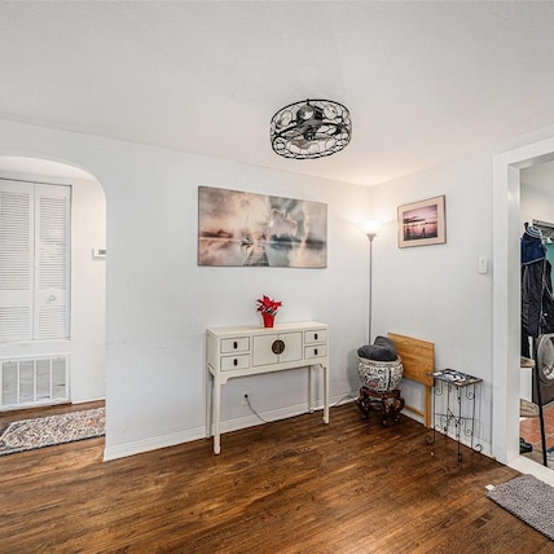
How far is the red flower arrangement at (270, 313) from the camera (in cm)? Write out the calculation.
Edges: (265, 294), (265, 328)
Real size ≈ 30.2 cm
Size in the image = 328 - 294 = 34 px
Focal length ≈ 310 px
Depth = focal length · real size / size in the image = 310 · 30.2 / 34 = 275.4 cm
